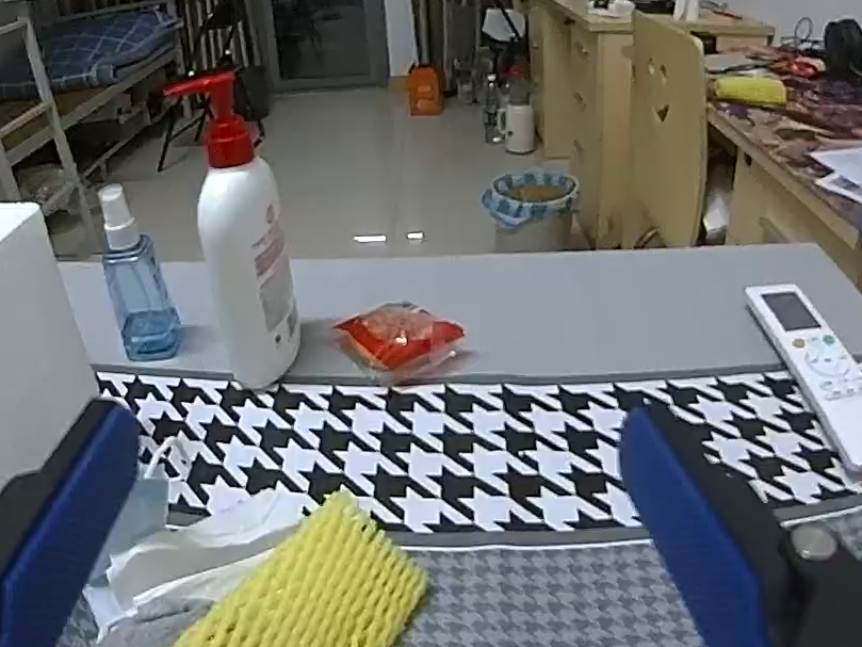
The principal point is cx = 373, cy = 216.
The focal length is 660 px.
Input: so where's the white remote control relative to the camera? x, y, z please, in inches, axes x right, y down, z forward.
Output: 11.1, 3.7, 13.1
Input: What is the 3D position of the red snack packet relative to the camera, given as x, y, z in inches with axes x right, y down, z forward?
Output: 0.6, 2.8, 16.2
